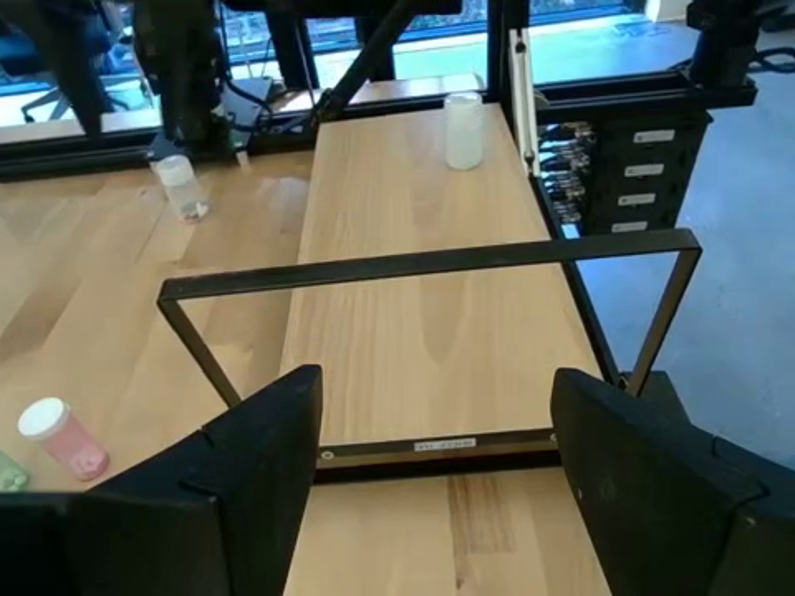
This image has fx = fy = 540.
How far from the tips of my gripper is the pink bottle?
~300 mm.
